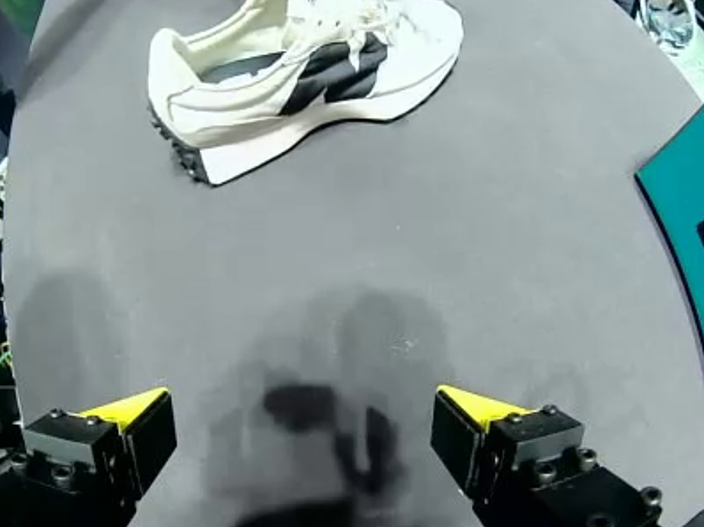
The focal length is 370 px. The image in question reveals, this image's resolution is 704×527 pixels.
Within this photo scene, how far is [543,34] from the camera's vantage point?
1.200 feet

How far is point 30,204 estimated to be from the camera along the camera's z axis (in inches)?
10.74

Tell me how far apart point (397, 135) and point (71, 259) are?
0.988 ft

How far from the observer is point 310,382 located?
238mm

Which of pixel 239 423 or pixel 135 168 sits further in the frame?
pixel 135 168

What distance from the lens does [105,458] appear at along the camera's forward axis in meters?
0.06

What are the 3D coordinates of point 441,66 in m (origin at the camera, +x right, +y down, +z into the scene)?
(0.083, -0.171, 0.290)

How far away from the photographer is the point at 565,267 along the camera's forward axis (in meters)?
0.27

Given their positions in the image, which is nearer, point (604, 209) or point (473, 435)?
point (473, 435)

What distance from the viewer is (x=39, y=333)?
0.23 meters

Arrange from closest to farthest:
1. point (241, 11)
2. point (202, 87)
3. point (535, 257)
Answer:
point (202, 87), point (241, 11), point (535, 257)

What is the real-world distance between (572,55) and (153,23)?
1.742ft

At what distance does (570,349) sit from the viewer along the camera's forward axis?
0.25m

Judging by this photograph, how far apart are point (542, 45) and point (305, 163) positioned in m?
0.34

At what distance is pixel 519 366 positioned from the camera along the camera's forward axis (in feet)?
0.81

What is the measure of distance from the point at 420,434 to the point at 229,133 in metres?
0.24

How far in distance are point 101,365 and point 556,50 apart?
1.884 feet

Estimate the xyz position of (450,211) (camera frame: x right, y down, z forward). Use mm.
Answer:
(76, -40, 281)

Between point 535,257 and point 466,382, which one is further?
point 535,257

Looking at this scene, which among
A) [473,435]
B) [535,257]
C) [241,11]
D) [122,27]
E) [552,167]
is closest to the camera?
[473,435]

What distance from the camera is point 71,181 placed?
28.1cm

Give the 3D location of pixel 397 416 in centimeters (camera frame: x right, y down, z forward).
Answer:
(3.2, 10.1, 23.3)

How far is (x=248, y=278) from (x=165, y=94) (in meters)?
0.14
